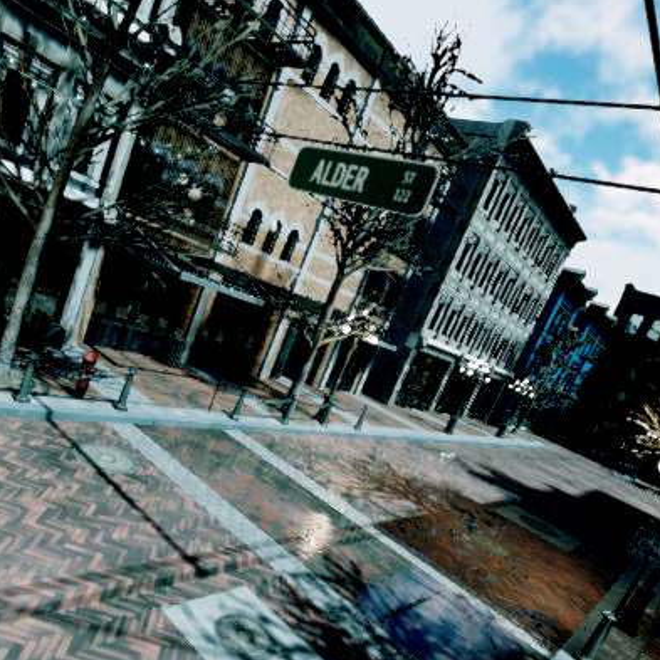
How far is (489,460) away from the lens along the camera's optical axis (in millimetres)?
23446

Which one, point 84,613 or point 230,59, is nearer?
point 84,613

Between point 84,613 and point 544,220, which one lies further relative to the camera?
point 544,220

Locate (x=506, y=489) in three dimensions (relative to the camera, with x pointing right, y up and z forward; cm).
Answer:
(596, -557, 1886)

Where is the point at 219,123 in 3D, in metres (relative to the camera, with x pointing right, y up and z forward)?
(-3.14, 5.60, 15.32)

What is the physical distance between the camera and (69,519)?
6008mm

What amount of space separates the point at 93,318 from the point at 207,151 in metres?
5.59

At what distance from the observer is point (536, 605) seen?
9651 mm

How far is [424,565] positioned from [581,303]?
37259mm

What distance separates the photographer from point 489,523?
1376 centimetres

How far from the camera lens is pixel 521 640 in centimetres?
799

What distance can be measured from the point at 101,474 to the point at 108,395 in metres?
3.56

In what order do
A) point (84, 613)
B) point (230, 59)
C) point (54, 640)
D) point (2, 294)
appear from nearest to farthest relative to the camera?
point (54, 640), point (84, 613), point (2, 294), point (230, 59)

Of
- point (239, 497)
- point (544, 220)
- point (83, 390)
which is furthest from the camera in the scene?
point (544, 220)

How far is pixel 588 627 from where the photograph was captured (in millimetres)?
9250

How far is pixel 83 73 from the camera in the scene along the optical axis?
916cm

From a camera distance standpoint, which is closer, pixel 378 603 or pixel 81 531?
pixel 81 531

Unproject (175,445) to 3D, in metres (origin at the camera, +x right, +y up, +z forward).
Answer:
(-2.99, -2.25, 9.89)

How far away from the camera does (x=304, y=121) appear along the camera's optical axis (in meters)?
17.8

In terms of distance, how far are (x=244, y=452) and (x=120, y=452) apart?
3219mm

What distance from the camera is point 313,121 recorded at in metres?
18.1

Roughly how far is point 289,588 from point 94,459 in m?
3.66

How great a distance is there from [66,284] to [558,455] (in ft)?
110
